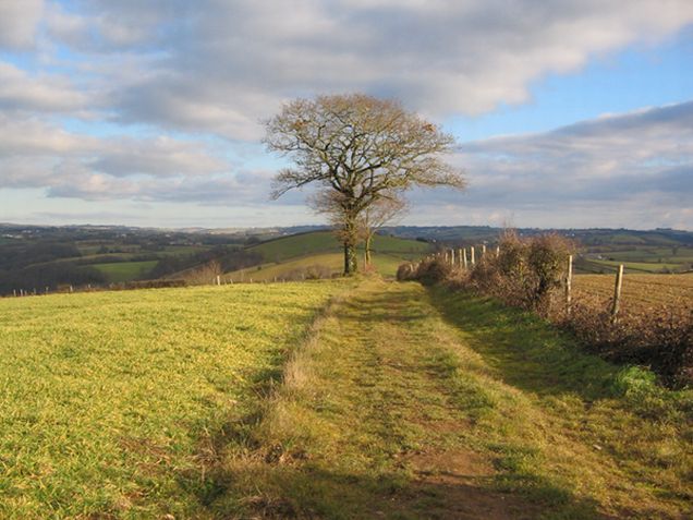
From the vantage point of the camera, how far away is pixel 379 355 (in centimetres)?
1248

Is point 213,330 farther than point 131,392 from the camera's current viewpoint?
Yes

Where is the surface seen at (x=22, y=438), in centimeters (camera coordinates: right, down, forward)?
(-388, 214, 632)

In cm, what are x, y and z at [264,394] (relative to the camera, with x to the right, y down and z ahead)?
(-144, 234, 922)

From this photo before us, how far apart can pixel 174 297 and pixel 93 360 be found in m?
16.9

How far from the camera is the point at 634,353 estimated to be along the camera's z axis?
10531mm

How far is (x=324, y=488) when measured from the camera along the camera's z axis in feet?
18.7

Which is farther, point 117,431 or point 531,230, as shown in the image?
point 531,230

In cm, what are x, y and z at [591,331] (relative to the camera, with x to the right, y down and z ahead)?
(579, 170, 1248)

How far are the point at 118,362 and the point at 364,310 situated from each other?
38.5 ft

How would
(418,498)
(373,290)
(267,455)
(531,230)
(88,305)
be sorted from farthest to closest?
(373,290) > (88,305) > (531,230) > (267,455) > (418,498)

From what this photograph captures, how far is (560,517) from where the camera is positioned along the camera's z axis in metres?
5.13

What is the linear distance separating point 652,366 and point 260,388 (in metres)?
7.35

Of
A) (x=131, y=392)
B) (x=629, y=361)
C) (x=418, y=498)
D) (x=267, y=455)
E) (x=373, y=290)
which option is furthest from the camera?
(x=373, y=290)

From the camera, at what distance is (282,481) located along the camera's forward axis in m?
5.82

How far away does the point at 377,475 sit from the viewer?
609cm

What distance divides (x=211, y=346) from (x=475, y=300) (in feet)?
40.7

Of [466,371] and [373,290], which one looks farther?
[373,290]

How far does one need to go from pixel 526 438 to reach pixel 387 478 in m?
2.44

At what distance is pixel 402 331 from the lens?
15.6 meters

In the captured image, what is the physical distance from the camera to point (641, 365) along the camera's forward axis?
993 cm

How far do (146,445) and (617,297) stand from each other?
428 inches

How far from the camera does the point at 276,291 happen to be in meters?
28.1
